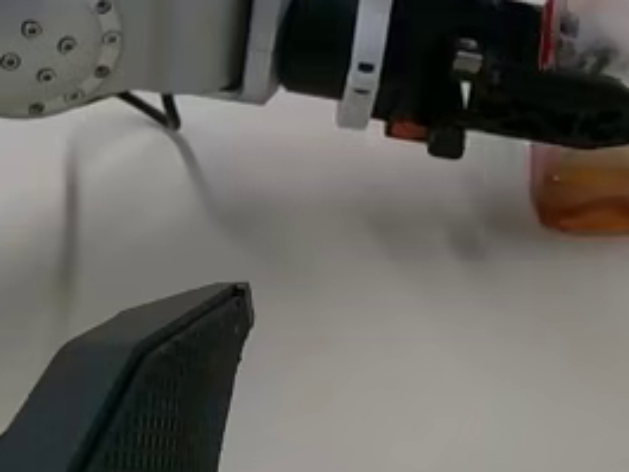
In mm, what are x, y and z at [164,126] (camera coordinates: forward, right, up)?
(439, -66, 50)

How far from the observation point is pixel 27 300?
0.355 metres

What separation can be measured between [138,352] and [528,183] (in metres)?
0.321

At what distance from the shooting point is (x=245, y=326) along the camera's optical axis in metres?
0.106

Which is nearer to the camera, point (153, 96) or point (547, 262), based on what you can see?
point (547, 262)

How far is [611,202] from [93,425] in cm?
30.4

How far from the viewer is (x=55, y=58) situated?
1.010ft

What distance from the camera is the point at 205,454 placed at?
0.298 ft

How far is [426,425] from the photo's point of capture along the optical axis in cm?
28.9

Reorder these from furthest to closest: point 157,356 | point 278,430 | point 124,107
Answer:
point 124,107 → point 278,430 → point 157,356

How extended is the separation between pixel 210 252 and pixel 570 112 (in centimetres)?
14.6

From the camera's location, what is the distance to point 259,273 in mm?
354

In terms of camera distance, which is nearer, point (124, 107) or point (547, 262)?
point (547, 262)

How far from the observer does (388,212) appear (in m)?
0.376

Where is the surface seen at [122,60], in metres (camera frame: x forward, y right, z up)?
(0.318, -0.061, 0.058)

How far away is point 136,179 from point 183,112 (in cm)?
5.2

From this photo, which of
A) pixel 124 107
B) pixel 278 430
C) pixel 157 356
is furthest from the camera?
pixel 124 107

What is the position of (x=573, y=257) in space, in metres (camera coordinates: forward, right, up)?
(0.345, 0.098, -0.008)

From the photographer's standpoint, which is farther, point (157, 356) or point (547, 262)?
point (547, 262)

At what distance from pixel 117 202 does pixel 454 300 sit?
14.9 cm

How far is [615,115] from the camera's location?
31.9 cm

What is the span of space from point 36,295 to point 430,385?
0.149 meters

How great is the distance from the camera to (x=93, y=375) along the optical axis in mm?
79
